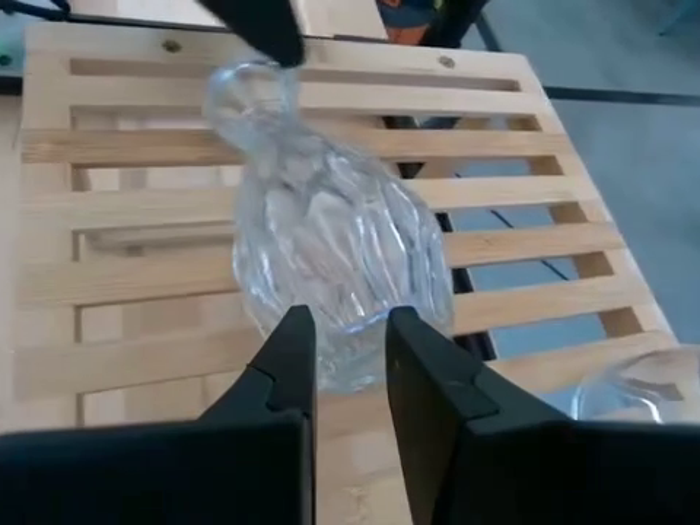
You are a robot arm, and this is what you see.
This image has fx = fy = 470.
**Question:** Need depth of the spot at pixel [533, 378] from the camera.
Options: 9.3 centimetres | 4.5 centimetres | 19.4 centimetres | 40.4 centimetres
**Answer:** 19.4 centimetres

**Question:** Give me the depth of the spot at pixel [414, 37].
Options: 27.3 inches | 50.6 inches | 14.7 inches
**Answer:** 50.6 inches

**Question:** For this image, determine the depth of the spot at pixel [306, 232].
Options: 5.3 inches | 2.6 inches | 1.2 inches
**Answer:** 5.3 inches

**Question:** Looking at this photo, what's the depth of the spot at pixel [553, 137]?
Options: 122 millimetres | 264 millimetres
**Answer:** 264 millimetres

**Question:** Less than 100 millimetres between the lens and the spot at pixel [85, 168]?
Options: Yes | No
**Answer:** No

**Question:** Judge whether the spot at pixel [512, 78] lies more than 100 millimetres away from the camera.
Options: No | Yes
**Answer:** Yes

